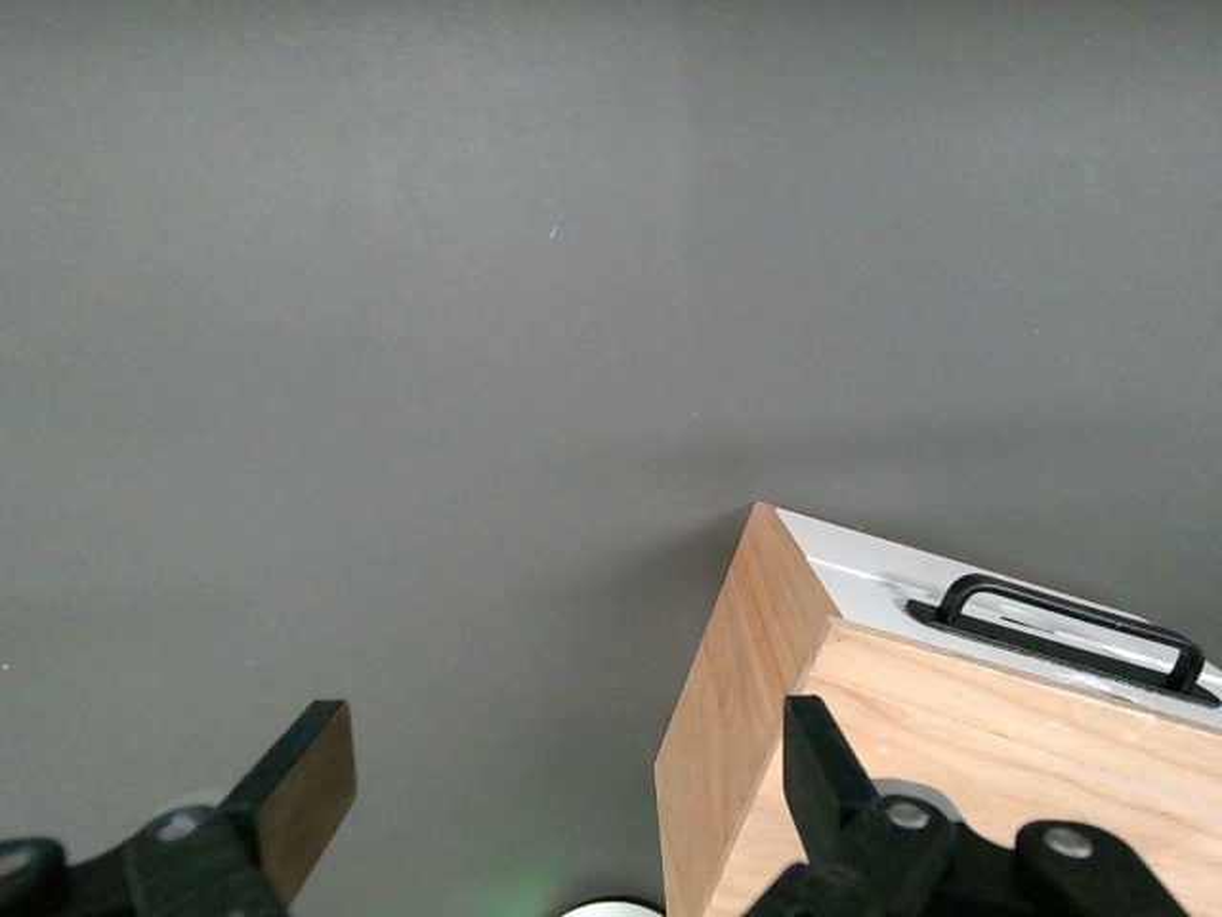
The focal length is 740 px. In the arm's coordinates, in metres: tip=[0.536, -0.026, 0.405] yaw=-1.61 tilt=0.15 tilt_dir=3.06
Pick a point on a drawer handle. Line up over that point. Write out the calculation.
Drawer handle: pixel (1081, 610)
Spot straight below the gripper: (605, 421)
Offset right in the picture ~ 0.281 m
Offset up in the picture ~ -0.090 m
Picture right, in the arm's axes = (cos(yaw), sin(yaw)) = (cos(-1.61), sin(-1.61)) = (-0.039, -0.999)
Picture up, in the arm's axes = (-sin(yaw), cos(yaw)) = (0.999, -0.039)
Move = offset right * picture right + offset up * picture up = 0.281 * (-0.039, -0.999) + (-0.090) * (0.999, -0.039) = (-0.101, -0.277) m
Target = tip + move = (0.536, -0.026) + (-0.101, -0.277) = (0.435, -0.303) m
Distance to move = sqrt((-0.101)**2 + (-0.277)**2) = 0.295 m
Lined up before the move (within 0.02 m)? 0.295 >= 0.02, so no
